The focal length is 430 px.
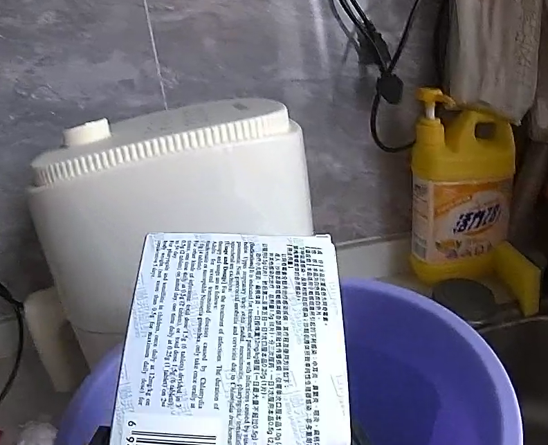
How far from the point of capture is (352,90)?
0.48 m

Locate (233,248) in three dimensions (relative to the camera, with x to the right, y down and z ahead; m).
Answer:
(-0.013, 0.008, 0.138)

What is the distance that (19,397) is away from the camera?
1.281ft

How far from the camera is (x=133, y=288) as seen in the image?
0.26 meters

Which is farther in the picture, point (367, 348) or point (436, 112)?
point (436, 112)

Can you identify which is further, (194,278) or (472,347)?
(472,347)

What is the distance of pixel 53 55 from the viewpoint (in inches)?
15.42

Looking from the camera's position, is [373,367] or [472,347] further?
[373,367]

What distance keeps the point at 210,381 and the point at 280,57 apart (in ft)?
1.36

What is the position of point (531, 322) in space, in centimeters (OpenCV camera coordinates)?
(31.7, 10.2, 44.0)

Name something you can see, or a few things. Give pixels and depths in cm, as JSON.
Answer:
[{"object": "basin", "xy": [455, 398], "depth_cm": 17.7}, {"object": "box", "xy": [234, 392], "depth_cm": 10.4}]

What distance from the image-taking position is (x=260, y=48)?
17.51 inches

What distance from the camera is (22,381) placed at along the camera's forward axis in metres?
0.42

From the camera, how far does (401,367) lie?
8.47 inches

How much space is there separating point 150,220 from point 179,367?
0.489 feet

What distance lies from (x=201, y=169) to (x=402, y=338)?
0.475 ft

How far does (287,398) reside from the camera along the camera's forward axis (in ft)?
0.34

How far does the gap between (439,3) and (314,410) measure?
0.53 metres
